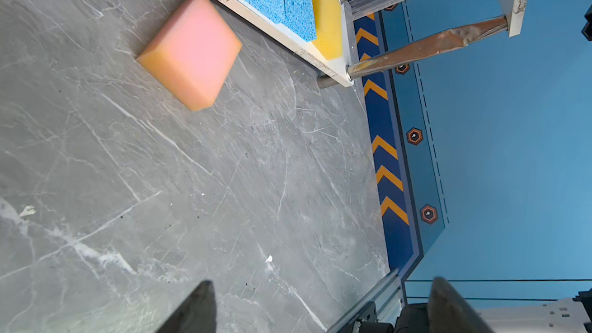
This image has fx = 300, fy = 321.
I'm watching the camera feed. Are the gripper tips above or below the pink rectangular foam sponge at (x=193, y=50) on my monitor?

below

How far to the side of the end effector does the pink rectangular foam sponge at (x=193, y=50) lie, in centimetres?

12.4 centimetres left

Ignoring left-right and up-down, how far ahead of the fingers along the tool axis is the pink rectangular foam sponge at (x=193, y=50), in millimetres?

~238 millimetres

